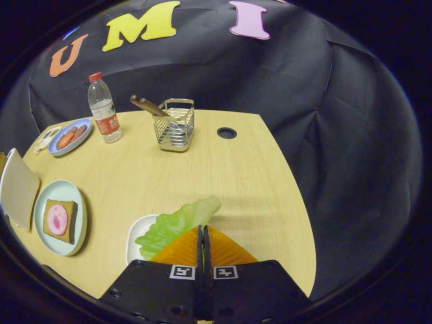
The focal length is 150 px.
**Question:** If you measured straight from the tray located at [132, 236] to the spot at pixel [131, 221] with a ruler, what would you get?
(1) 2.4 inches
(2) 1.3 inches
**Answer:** (2) 1.3 inches

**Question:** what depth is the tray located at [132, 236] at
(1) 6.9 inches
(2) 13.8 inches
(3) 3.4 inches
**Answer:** (1) 6.9 inches

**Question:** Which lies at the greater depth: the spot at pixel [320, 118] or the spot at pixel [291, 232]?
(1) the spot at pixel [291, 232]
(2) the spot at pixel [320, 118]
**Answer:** (2) the spot at pixel [320, 118]

